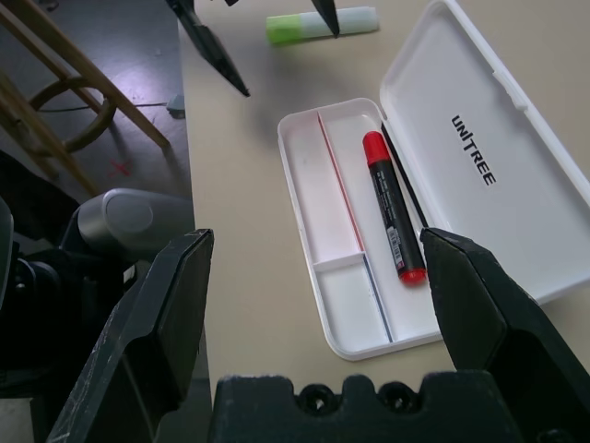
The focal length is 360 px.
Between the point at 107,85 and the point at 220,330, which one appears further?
the point at 107,85

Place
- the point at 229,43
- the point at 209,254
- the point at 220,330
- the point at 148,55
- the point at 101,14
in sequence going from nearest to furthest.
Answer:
1. the point at 209,254
2. the point at 220,330
3. the point at 229,43
4. the point at 148,55
5. the point at 101,14

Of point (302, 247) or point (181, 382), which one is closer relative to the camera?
point (181, 382)

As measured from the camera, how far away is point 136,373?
7.7 centimetres

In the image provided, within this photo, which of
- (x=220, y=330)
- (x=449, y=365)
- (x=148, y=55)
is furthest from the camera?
(x=148, y=55)

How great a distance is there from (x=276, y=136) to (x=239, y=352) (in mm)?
180

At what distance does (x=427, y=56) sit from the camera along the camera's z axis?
10.13 inches

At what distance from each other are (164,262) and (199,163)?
9.17 inches

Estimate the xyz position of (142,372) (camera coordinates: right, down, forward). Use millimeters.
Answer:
(-32, 33, 79)

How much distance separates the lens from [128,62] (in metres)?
1.56

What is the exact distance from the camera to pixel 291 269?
0.26 m

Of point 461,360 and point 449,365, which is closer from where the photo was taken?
point 461,360

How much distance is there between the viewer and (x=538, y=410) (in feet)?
0.23

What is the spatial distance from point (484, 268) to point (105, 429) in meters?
0.09

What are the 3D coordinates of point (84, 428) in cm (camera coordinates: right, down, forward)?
(-3.4, 3.5, 6.0)

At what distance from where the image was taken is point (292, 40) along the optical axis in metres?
0.37

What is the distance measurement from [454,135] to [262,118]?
16.6 cm

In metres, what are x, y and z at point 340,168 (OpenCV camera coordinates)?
(0.041, -0.042, 0.289)

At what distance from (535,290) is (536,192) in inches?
1.99

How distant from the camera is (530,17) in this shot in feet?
1.11

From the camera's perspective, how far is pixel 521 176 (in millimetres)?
193

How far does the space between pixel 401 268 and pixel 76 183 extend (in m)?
1.33

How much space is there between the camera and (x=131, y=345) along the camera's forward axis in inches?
2.94
